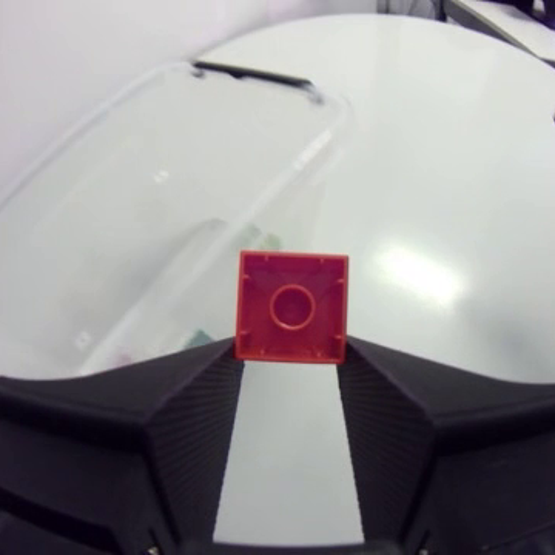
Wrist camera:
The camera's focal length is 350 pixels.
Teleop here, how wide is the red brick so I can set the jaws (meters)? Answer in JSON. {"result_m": 0.032}
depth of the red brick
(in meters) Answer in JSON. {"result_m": 0.103}
